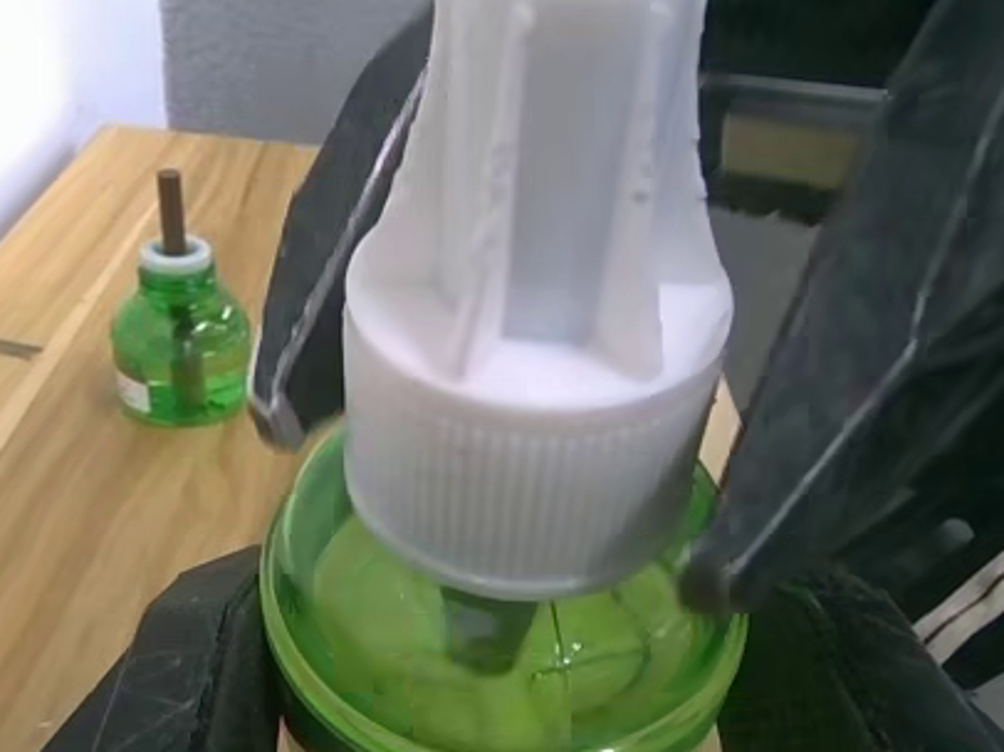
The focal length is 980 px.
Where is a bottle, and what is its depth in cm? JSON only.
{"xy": [179, 332], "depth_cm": 29.3}
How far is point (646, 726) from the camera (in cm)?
7.1
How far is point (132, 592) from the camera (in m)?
0.251
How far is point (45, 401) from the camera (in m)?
0.315
